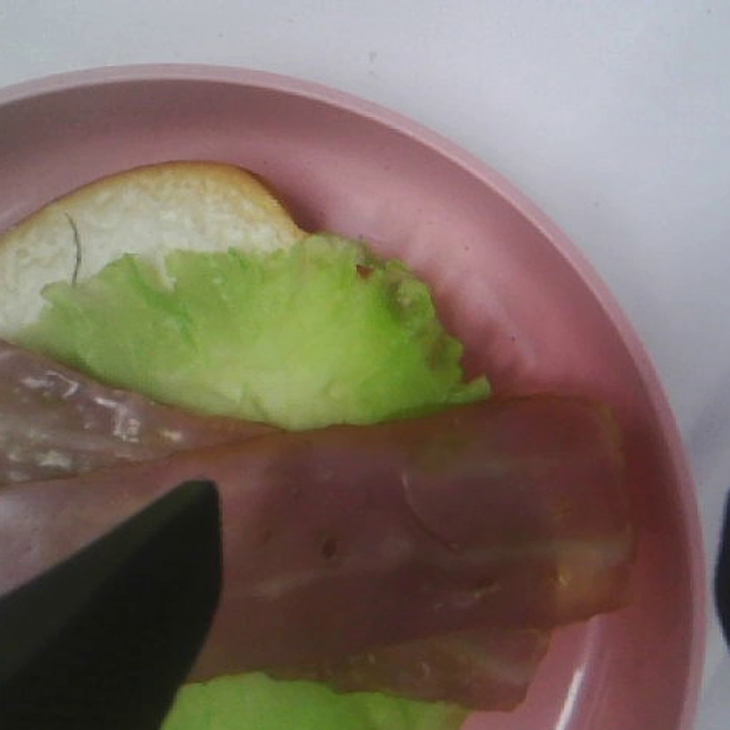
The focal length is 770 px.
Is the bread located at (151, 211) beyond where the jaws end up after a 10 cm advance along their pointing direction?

no

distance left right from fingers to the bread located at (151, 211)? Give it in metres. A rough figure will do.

left by 0.06 m

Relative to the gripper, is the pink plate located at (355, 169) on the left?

yes

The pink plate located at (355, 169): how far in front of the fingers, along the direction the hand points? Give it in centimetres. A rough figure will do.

~7 cm

